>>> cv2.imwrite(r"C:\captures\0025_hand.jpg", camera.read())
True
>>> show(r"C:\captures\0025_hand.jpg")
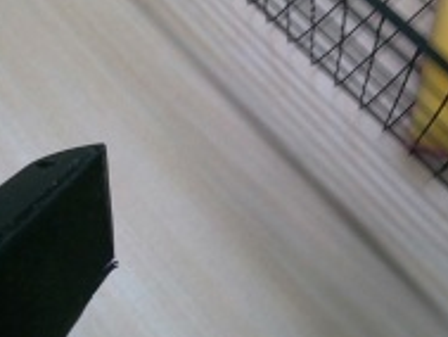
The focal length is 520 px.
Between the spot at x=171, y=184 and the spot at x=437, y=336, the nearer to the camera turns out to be the spot at x=437, y=336.
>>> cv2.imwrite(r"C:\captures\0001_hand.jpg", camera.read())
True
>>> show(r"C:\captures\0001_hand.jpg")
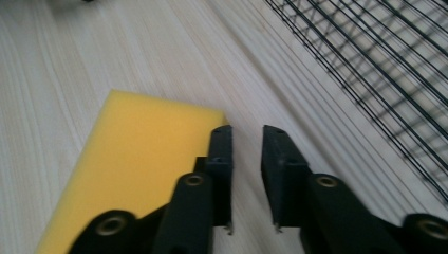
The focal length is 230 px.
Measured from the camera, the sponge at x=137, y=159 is 120 millimeters away.
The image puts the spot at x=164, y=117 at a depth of 125 millimeters.
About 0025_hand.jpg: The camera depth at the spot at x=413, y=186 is 189 millimeters.
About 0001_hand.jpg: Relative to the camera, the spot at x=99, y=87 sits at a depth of 171 millimeters.
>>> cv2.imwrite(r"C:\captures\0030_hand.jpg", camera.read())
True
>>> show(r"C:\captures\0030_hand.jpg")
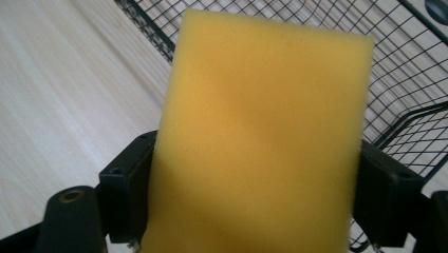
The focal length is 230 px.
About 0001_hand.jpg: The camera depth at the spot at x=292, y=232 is 123 millimeters.
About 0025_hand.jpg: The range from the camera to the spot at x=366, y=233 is 188 millimeters.
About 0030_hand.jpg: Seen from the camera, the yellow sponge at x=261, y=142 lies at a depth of 73 millimeters.
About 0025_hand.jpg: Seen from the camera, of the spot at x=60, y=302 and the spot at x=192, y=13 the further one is the spot at x=192, y=13.
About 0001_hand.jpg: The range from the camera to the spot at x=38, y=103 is 173 millimeters.
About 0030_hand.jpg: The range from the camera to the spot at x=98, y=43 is 230 millimeters.
